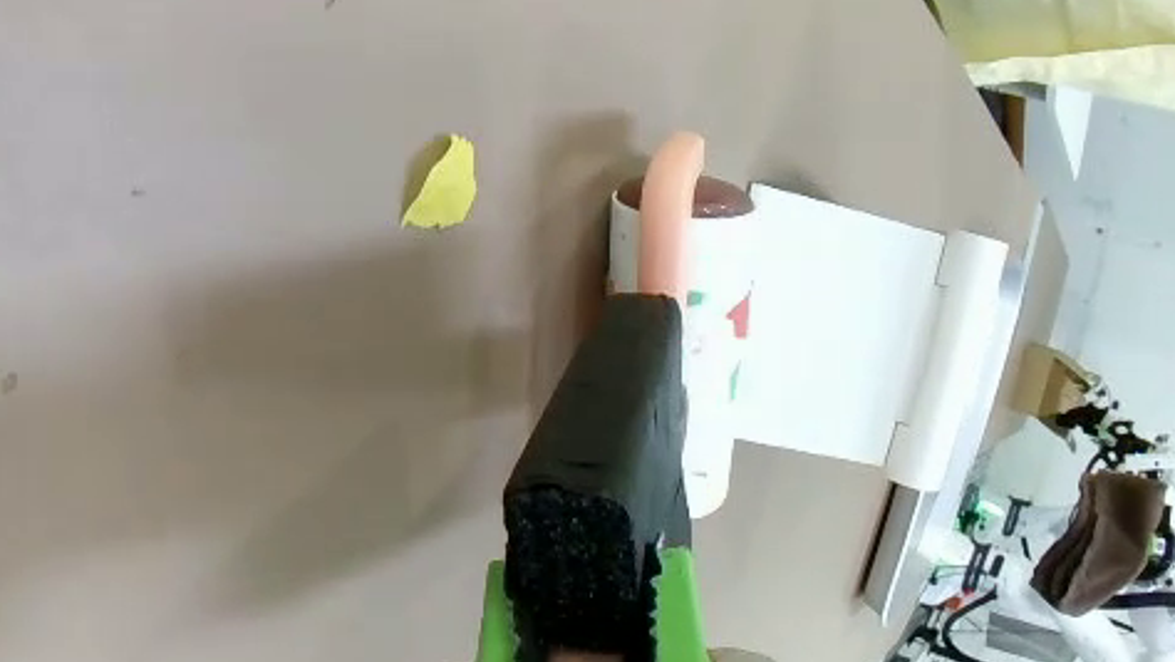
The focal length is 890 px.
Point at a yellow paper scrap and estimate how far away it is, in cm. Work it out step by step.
Location: (437, 182)
Endpoints: (427, 227), (472, 153)
Apparent size = √((472 - 427)² + (227 - 153)²) = 87 px
True size ≈ 2.1 cm
Depth = focal length · true size / apparent size = 890 · 2.1 / 87 = 21.5 cm
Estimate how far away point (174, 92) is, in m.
0.144
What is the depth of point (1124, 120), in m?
3.539
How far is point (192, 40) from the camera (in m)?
0.143
